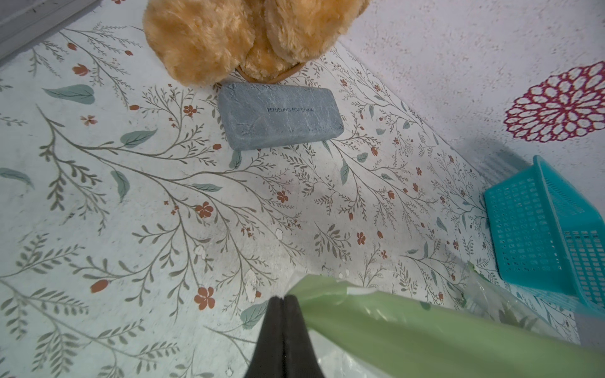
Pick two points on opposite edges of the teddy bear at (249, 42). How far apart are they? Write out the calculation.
Real size ≈ 14.8 cm
Opposite edges: (148, 42), (334, 42)
Size in the image = 334 − 148 = 186 px
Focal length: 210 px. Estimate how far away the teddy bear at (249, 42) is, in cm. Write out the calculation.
Depth = focal length × real size ÷ size in the image = 210 × 14.8 ÷ 186 = 16.7 cm
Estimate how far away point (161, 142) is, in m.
0.22
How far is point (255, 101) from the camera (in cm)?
24.0
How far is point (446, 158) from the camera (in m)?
0.46
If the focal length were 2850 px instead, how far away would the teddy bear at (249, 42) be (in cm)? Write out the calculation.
Depth = focal length × real size ÷ size in the image = 2850 × 14.8 ÷ 186 = 226.8 cm
